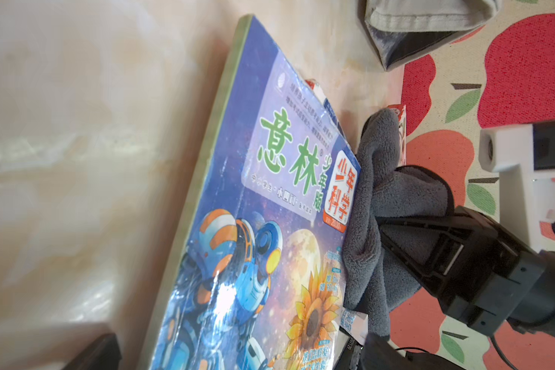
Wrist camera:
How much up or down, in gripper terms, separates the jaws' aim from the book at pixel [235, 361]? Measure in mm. In the wrist camera image, the vertical offset of the book at pixel [235, 361] from the gripper's pointing line is 24 mm down.
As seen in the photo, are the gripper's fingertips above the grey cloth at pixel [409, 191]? No.
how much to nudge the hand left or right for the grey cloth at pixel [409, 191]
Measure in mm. To be in line with the grey cloth at pixel [409, 191], the fingertips should slide 144 mm to the right.
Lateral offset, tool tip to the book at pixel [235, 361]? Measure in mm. The left/right gap between the gripper fingers and the book at pixel [235, 361] measures 2 mm to the left.
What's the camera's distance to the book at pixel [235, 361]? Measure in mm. Along the camera's viewing axis, the book at pixel [235, 361] is 114 mm out.
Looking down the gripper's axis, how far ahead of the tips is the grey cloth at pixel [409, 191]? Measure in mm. Measured along the approach axis, the fingertips are short of the grey cloth at pixel [409, 191] by 133 mm.
